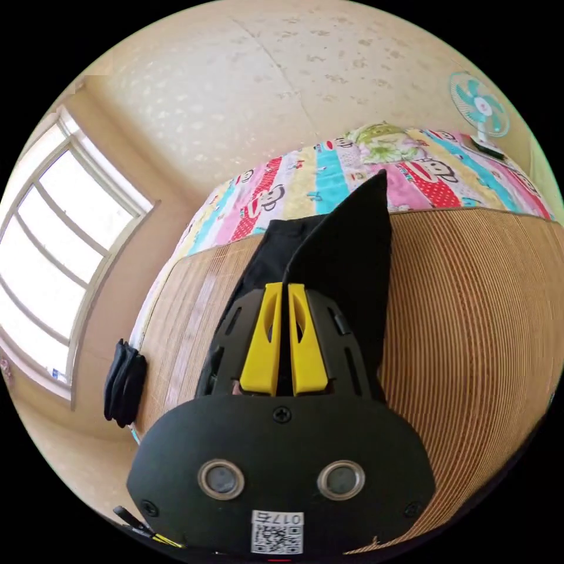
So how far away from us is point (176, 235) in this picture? Somewhere near 52.5 inches.
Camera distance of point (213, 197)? That's 43.3 inches.
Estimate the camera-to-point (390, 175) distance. 16.4 inches.
